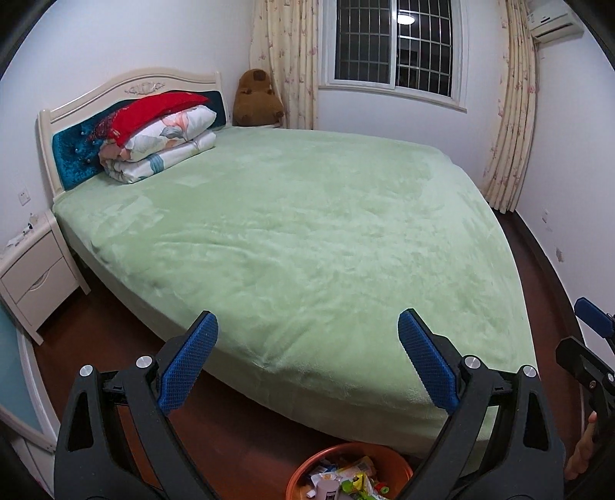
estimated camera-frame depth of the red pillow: 0.86 m
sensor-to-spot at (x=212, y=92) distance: 1.72 m
